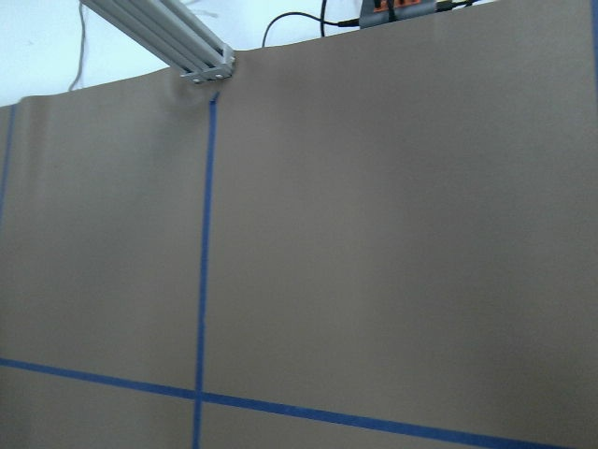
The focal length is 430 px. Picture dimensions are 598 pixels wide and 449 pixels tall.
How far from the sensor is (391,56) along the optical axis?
44.8 cm

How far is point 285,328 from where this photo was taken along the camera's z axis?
1.467 feet

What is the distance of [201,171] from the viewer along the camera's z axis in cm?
52.4

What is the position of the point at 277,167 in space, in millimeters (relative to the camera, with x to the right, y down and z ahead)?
(-25, -62, 482)

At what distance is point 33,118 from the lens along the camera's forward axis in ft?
2.218

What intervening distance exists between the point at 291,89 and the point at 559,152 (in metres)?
0.276

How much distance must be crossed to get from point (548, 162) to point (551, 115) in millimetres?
42

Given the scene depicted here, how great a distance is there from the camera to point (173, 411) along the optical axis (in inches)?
19.17

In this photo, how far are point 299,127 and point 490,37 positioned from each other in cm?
20.6

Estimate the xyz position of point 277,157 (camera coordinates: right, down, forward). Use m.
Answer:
(-0.026, -0.073, 0.485)

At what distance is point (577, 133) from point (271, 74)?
31.8 cm

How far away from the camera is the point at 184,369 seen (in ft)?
1.606

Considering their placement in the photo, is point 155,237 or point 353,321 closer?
point 353,321

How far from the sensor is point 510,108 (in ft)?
1.287

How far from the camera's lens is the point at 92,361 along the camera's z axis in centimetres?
54.8

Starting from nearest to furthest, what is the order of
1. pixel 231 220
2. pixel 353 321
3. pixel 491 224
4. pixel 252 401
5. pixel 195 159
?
pixel 491 224 < pixel 353 321 < pixel 252 401 < pixel 231 220 < pixel 195 159

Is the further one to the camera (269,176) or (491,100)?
(269,176)

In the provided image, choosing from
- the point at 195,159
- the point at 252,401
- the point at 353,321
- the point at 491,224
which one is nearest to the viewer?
the point at 491,224

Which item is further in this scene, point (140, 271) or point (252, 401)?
point (140, 271)

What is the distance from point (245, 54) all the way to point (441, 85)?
0.238 m

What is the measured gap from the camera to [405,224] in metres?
0.415

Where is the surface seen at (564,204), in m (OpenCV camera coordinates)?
(0.222, -0.016, 0.362)

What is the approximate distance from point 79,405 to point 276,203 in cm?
36.3
